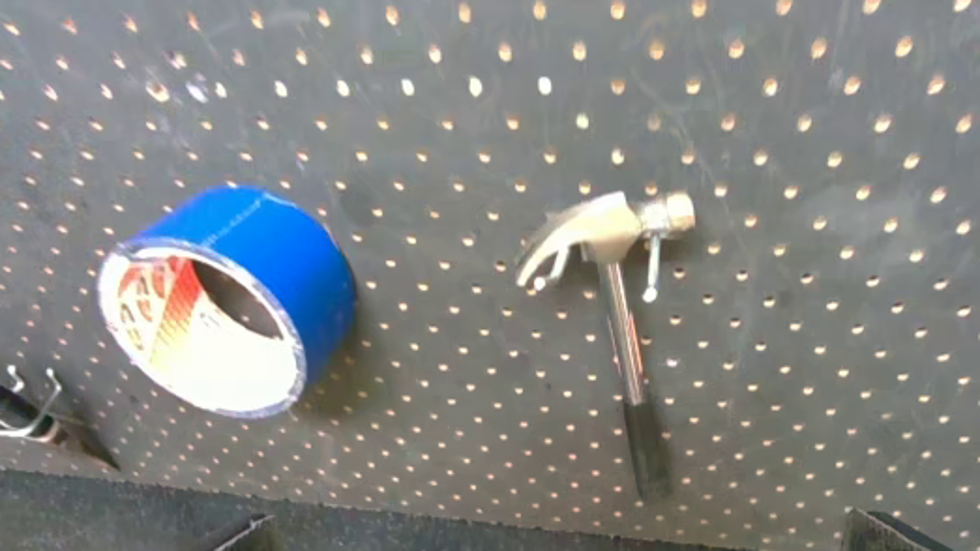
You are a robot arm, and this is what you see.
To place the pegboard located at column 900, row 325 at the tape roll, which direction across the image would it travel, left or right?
left
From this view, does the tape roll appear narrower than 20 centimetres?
yes
